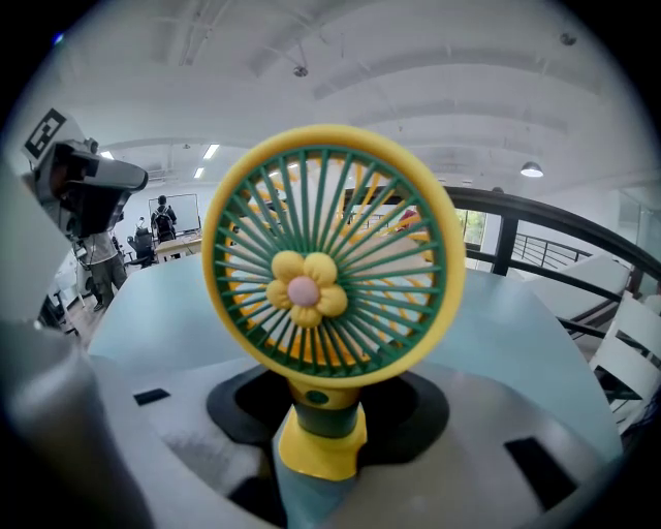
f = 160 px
**Question:** Determine whether the spot at pixel (445,146) is positioned at a distance of less than 600 centimeters from the camera.
**Answer:** yes

**Question:** Not the pixel distance, the real one: how far is the spot at pixel (398,133) from the spot at pixel (445,146)?
**Answer:** 152 centimeters

**Question:** What depth would a depth sensor at the camera report for the spot at pixel (191,209)?
**Answer:** 288 centimeters

**Question:** For my depth test, please say which of the spot at pixel (398,133) and the spot at pixel (462,194) is the farther object.
**Answer:** the spot at pixel (398,133)

**Question:** what is distance between the spot at pixel (191,209) and the spot at pixel (462,194)
**Answer:** 466 centimeters

